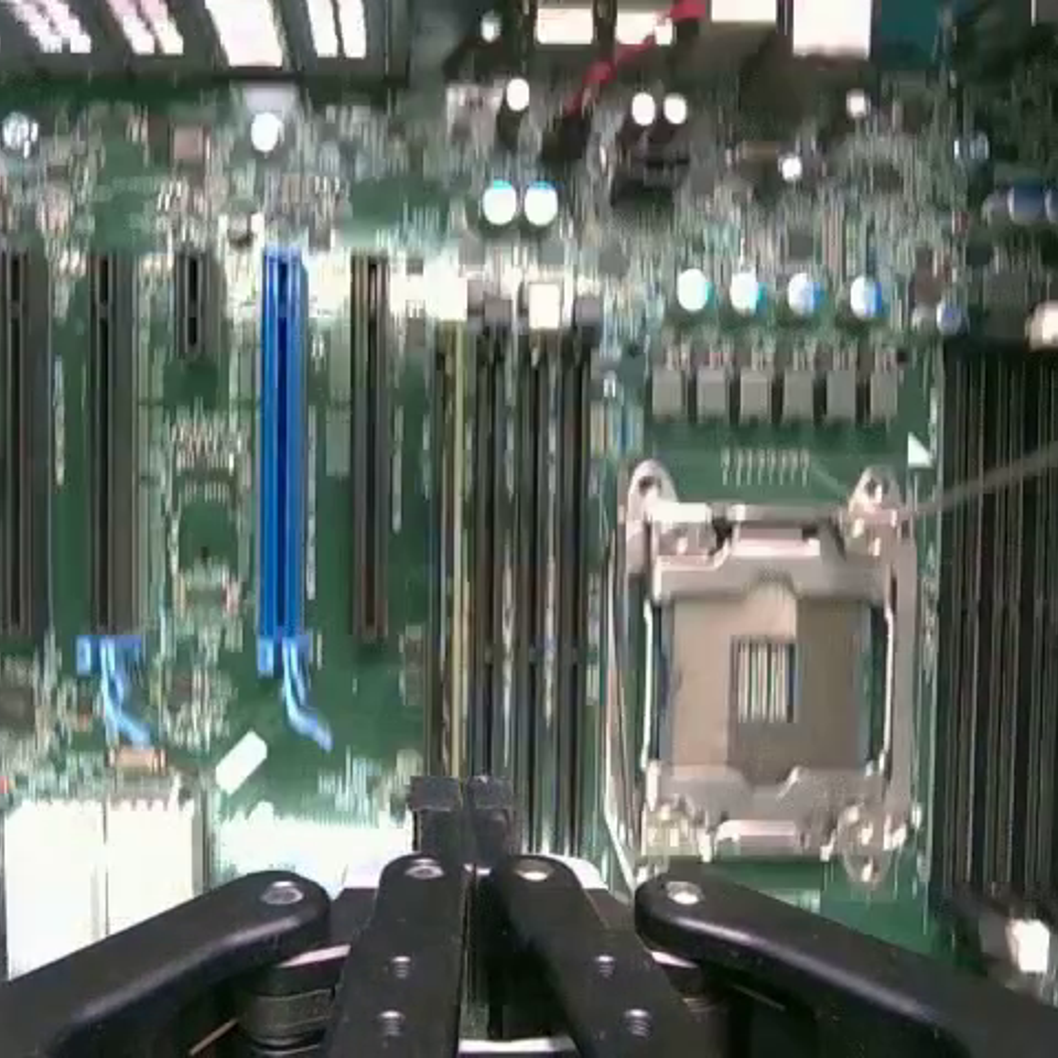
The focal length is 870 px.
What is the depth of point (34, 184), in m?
0.206
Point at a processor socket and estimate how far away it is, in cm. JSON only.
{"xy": [768, 633], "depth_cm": 20.9}
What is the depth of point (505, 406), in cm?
20.7
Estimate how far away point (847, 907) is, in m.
0.215
